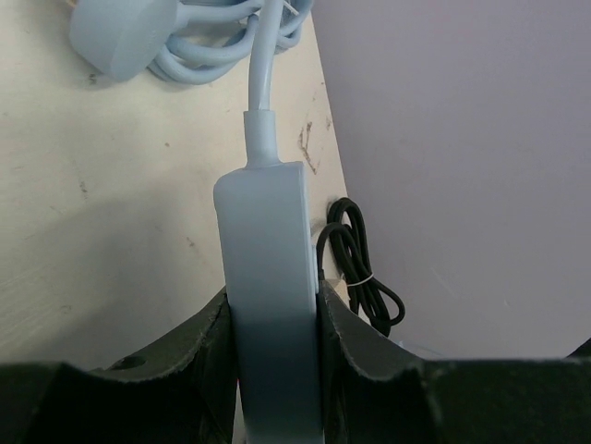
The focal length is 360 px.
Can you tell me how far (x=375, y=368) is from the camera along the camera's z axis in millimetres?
66

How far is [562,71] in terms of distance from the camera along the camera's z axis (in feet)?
1.174

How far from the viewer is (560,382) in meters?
0.033

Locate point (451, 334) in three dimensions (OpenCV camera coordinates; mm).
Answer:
(219, 160, 525)

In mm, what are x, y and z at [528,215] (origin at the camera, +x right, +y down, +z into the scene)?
(270, -12, 424)

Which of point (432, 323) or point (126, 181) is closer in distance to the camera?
point (126, 181)

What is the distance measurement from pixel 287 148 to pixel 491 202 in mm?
284

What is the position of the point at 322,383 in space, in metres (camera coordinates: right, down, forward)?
(0.007, 0.050, 0.113)

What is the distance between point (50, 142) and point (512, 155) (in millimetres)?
434

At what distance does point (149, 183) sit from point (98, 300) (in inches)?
2.06

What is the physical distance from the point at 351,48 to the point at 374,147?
11.8 centimetres

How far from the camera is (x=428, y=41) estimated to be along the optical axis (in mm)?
386

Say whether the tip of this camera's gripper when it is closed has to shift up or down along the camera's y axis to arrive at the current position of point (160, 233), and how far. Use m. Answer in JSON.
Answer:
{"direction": "up", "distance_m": 0.021}

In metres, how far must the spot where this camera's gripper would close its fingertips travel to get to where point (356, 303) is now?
0.256

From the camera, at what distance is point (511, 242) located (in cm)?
44.4

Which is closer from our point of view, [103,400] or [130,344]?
[103,400]

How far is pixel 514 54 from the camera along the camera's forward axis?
36.5 cm

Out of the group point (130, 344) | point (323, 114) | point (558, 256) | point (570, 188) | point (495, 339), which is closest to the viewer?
point (130, 344)

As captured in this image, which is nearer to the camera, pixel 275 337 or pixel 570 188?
pixel 275 337

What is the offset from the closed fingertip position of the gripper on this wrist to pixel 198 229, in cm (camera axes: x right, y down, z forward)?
(-4.4, -2.2, 3.3)

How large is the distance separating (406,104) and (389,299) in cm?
24.7

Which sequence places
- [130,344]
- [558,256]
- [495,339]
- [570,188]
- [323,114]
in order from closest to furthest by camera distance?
[130,344], [323,114], [570,188], [558,256], [495,339]

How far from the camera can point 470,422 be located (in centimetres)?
3.2

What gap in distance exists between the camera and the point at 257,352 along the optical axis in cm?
11.1

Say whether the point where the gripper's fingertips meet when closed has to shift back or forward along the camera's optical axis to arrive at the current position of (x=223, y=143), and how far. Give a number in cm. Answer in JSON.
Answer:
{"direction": "forward", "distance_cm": 5.8}

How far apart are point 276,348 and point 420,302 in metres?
0.455

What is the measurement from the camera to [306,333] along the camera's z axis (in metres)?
0.110
